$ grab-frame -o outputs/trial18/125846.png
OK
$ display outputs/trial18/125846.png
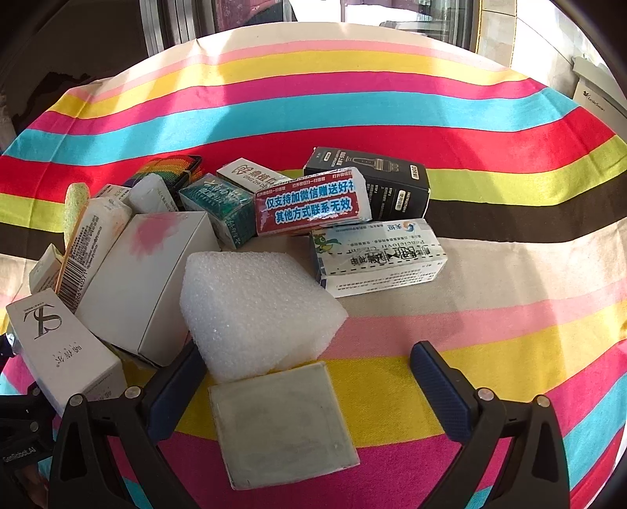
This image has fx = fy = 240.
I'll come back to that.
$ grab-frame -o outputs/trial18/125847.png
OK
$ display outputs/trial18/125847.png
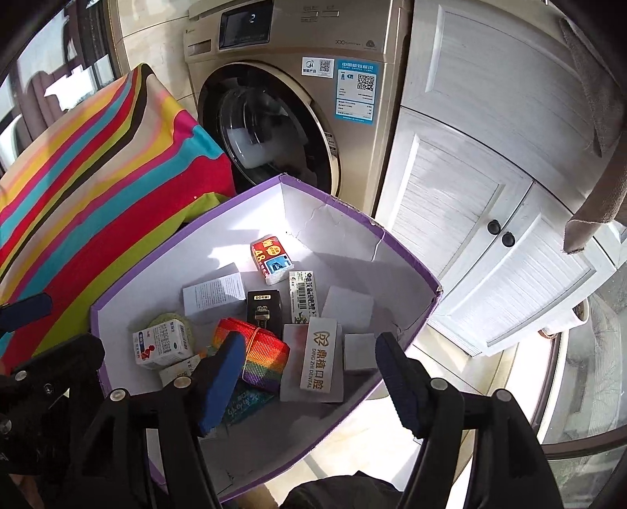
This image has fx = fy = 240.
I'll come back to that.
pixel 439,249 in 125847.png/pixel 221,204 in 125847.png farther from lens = Pixel 439,249 in 125847.png
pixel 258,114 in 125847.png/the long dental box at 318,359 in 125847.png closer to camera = The long dental box at 318,359 in 125847.png
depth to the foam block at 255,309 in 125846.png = 3.1 in
